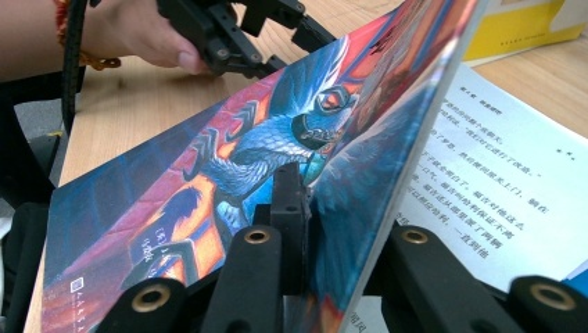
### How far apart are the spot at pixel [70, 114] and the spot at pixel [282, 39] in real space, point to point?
approx. 23.5 centimeters

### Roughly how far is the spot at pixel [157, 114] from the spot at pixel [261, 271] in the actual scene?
approx. 26.3 centimeters

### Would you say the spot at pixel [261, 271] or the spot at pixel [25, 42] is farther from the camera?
the spot at pixel [25, 42]

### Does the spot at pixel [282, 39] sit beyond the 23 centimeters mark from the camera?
yes

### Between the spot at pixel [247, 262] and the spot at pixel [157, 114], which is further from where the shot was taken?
the spot at pixel [157, 114]

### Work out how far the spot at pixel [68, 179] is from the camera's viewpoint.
approx. 24.0 centimeters

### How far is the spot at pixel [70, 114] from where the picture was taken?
approx. 29.7 centimeters

